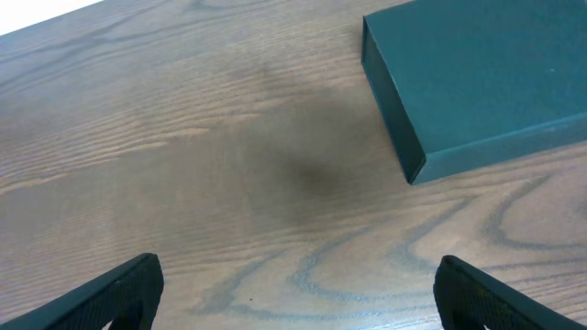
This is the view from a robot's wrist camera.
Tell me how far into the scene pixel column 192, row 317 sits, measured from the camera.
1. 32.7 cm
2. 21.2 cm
1
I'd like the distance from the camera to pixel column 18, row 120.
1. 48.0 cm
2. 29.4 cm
1
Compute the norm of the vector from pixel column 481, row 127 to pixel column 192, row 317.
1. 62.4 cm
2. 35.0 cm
2
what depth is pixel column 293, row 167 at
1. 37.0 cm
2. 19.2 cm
1
